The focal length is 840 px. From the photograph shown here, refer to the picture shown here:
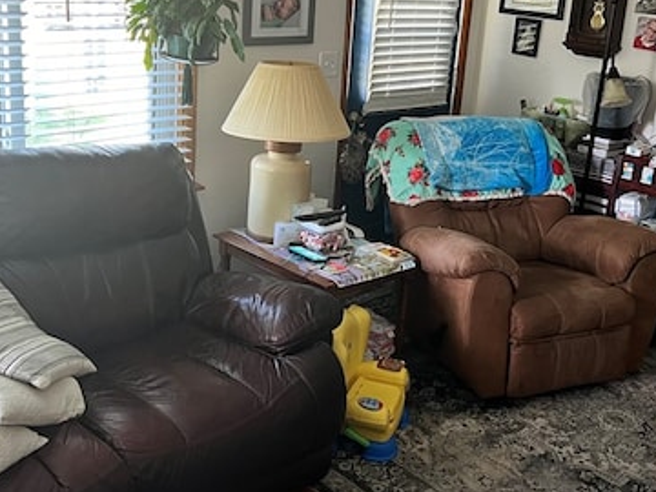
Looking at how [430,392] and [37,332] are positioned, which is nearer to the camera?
[37,332]

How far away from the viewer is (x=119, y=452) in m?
2.18

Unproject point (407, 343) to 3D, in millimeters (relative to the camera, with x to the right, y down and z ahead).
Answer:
(355, 429, 3760)

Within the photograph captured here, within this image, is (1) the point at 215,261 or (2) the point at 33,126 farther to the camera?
(1) the point at 215,261

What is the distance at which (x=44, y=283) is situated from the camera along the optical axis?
262 centimetres

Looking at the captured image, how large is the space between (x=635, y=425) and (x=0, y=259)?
235 centimetres

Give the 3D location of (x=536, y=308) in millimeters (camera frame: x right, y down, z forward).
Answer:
(803, 241, 3211)

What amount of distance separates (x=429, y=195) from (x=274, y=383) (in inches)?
56.9

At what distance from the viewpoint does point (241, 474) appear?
94.7 inches

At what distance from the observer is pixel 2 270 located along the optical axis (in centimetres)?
256

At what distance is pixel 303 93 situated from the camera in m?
3.15

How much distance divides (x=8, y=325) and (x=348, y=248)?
1.36 metres

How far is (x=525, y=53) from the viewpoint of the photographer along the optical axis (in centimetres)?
448

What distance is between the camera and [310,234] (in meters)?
3.22

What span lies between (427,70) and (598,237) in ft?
4.57

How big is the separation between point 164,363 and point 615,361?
189cm

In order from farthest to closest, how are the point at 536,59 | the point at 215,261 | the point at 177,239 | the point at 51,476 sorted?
1. the point at 536,59
2. the point at 215,261
3. the point at 177,239
4. the point at 51,476

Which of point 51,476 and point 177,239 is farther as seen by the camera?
point 177,239

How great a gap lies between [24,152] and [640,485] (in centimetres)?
231

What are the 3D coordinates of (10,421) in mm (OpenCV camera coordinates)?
(-736, 405, 2059)

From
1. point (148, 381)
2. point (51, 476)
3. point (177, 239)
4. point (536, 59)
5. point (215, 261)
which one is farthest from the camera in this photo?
point (536, 59)

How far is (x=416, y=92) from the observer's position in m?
4.40

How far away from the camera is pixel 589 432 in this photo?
3.19 metres
